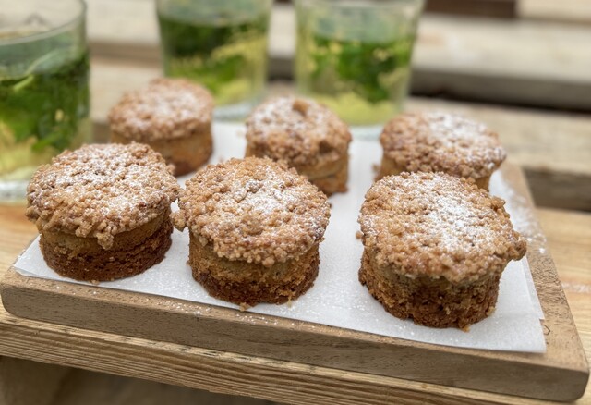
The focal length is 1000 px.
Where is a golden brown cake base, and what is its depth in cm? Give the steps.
Location: (431, 297)
Edges: (359, 280), (494, 306)
Size in pixels = sqrt((494 - 359)^2 + (306 - 280)^2) = 137 px
True size ≈ 6.5 cm
Distance = focal length * true size / size in pixels = 1000 * 6.5 / 137 = 47.4 cm
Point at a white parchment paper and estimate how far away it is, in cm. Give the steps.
Location: (340, 272)
Edges: (33, 242), (539, 309)
Size in pixels = sqrt((539 - 33)^2 + (309 - 242)^2) = 510 px
True size ≈ 25.2 cm
Distance = focal length * true size / size in pixels = 1000 * 25.2 / 510 = 49.4 cm
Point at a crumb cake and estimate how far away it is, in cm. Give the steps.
Location: (435, 249)
Edges: (367, 193), (496, 297)
Size in pixels = sqrt((496 - 367)^2 + (297 - 193)^2) = 166 px
True size ≈ 7.8 cm
Distance = focal length * true size / size in pixels = 1000 * 7.8 / 166 = 47.0 cm
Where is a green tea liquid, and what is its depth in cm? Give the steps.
Location: (355, 75)
Edges: (295, 59), (406, 88)
Size in pixels = sqrt((406 - 295)^2 + (88 - 59)^2) = 115 px
True size ≈ 7.7 cm
Distance = focal length * true size / size in pixels = 1000 * 7.7 / 115 = 67.0 cm
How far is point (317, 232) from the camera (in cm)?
48.1
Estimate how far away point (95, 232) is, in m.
0.478
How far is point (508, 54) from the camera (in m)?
0.843
